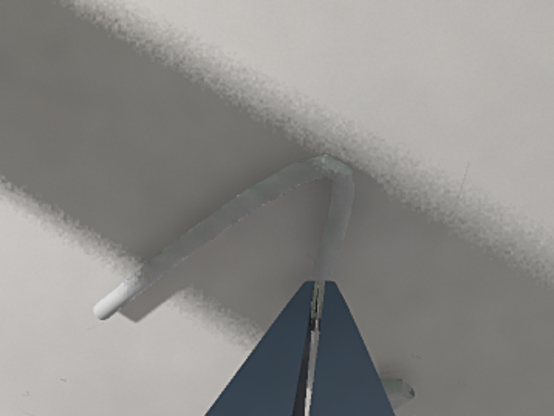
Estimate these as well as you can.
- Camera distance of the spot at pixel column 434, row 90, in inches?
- 4.7 inches
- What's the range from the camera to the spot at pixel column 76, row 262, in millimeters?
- 176 millimeters
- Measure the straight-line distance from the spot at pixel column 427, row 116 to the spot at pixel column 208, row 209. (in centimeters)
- 7.1 centimeters
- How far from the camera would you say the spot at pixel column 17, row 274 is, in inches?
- 7.2 inches
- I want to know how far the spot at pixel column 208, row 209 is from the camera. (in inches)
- 6.1 inches
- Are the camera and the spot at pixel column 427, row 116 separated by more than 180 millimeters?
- no
